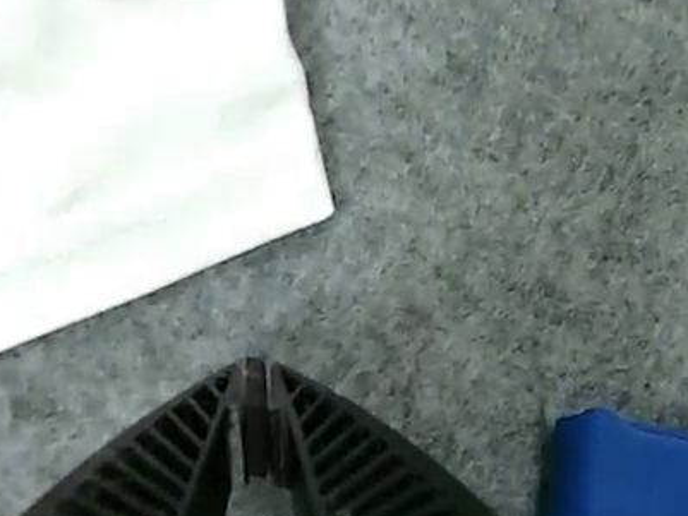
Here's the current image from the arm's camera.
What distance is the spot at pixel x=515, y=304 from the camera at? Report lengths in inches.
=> 6 in.
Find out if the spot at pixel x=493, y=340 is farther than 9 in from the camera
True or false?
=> False.
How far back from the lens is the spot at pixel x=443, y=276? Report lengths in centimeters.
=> 15 cm.
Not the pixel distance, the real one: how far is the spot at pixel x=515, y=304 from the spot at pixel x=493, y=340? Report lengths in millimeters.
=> 8 mm.
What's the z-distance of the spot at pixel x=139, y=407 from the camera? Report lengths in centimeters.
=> 14 cm.
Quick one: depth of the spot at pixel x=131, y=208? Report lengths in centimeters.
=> 13 cm.
